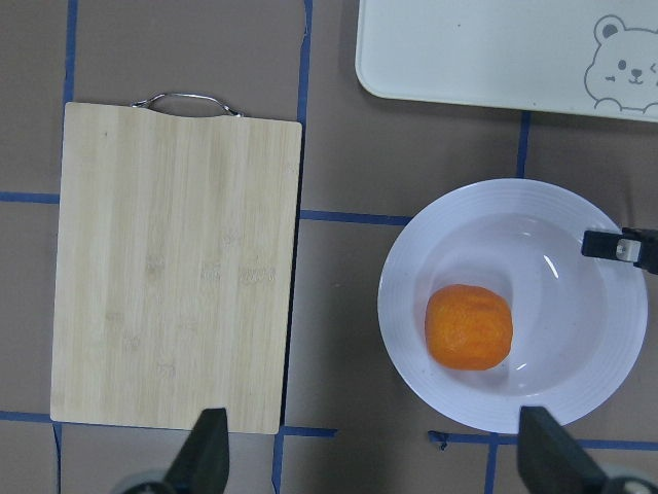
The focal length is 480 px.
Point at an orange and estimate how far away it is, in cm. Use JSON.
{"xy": [467, 318], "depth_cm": 47.1}
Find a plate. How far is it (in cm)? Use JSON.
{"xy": [506, 236], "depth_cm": 49.5}
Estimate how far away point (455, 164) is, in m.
0.52
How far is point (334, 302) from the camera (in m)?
0.52
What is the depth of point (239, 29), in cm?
49.2
